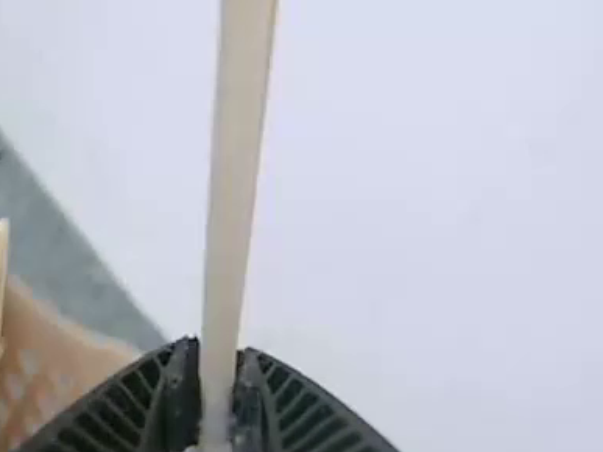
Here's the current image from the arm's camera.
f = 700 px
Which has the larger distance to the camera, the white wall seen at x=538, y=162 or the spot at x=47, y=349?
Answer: It would be the white wall seen at x=538, y=162.
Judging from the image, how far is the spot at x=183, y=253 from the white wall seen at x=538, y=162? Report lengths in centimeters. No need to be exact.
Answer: My estimate is 25 centimetres.
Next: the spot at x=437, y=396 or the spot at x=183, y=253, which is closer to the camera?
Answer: Should be the spot at x=437, y=396.
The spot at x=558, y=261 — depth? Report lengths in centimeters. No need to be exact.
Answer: 40 centimetres from the camera.
